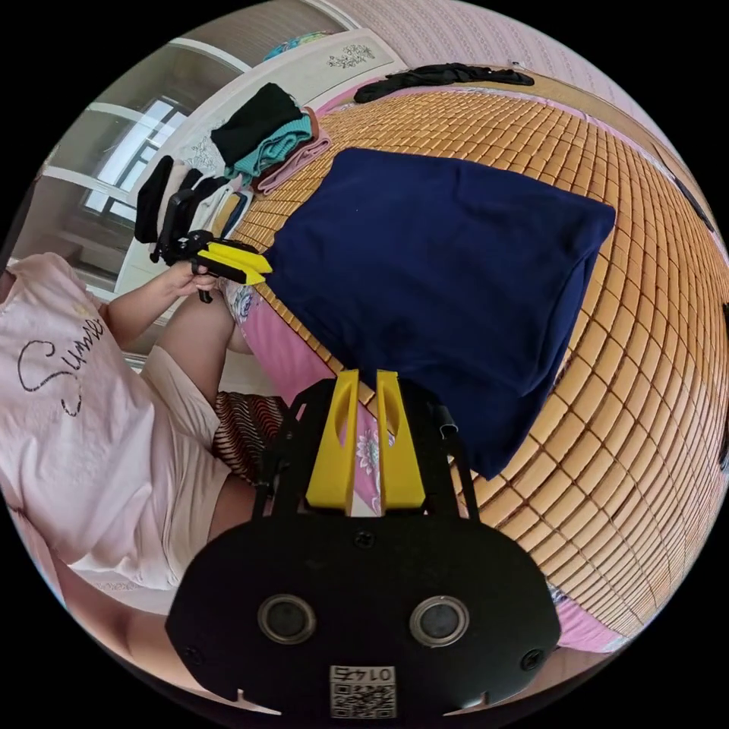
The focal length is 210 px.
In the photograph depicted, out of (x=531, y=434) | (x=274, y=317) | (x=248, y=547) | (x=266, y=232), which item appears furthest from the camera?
(x=266, y=232)

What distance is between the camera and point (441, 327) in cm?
17.7

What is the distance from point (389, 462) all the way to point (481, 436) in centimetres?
11.6

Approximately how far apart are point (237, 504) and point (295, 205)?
576 mm

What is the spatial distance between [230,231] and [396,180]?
615 mm

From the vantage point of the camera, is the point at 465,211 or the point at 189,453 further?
the point at 189,453

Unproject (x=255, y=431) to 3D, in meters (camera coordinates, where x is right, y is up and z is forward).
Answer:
(-0.261, -0.143, 0.453)

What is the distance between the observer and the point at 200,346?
42.5cm

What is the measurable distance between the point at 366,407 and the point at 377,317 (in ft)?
0.295

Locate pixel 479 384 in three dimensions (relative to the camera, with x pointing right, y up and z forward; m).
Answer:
(0.092, -0.011, 0.157)

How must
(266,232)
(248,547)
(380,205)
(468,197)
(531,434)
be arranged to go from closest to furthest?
1. (248,547)
2. (531,434)
3. (468,197)
4. (380,205)
5. (266,232)

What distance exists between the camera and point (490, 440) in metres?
0.145

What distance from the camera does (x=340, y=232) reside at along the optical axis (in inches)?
9.95

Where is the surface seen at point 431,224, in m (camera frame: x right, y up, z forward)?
(0.075, 0.166, 0.201)

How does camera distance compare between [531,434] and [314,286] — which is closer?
[531,434]

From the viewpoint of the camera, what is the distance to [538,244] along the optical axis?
14.4 centimetres

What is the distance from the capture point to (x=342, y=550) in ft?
0.132

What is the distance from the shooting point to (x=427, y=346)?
0.593 feet

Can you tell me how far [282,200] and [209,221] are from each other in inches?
11.60

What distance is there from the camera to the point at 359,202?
0.254 meters

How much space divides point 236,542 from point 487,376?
0.587ft

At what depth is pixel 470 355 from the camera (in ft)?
0.530
